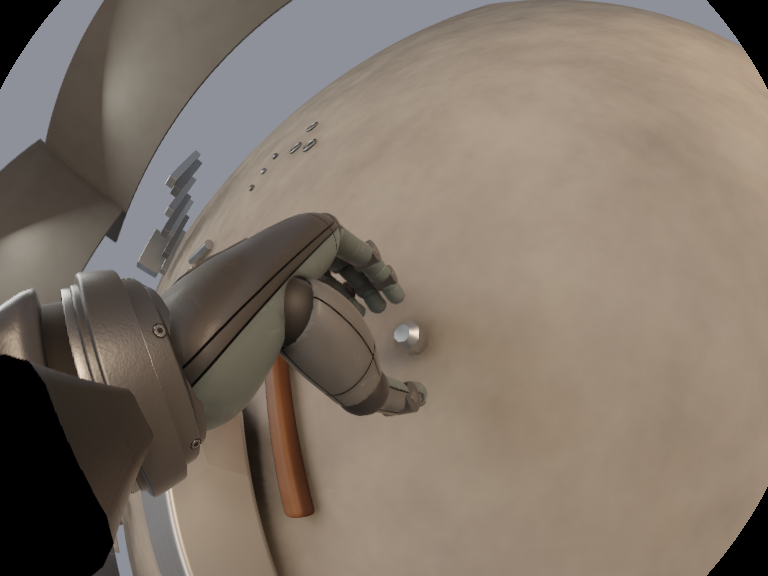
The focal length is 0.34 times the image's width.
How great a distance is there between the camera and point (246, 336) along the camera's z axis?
63 mm

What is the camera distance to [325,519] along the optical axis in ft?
0.612

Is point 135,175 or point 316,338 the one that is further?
point 135,175

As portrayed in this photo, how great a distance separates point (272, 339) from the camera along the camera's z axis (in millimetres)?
72

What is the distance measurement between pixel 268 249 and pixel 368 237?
0.268 meters

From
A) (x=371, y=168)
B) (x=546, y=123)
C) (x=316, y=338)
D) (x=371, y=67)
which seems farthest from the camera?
(x=371, y=67)

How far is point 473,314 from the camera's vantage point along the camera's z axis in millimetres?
217

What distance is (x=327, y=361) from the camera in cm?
9.0

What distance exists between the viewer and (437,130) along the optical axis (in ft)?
1.280

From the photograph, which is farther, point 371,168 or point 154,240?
point 154,240

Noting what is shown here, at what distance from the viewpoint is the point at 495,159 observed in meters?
0.286

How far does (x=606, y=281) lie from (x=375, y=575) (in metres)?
0.328

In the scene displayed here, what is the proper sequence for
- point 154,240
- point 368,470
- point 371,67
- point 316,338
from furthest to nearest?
point 154,240, point 371,67, point 368,470, point 316,338

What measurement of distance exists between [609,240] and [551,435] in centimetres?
17.0

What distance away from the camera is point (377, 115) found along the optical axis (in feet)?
1.915

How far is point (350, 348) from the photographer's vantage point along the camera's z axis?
0.307ft

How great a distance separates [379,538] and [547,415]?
0.583 ft

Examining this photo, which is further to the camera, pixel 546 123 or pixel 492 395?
pixel 546 123

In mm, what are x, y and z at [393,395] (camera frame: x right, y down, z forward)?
(5, 57, 130)

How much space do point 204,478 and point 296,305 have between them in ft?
0.924

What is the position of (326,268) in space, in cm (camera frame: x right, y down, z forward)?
(-2.8, -0.9, 12.3)

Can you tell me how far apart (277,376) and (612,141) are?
50.6 cm

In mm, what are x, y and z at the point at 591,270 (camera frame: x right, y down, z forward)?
(174, -15, 170)
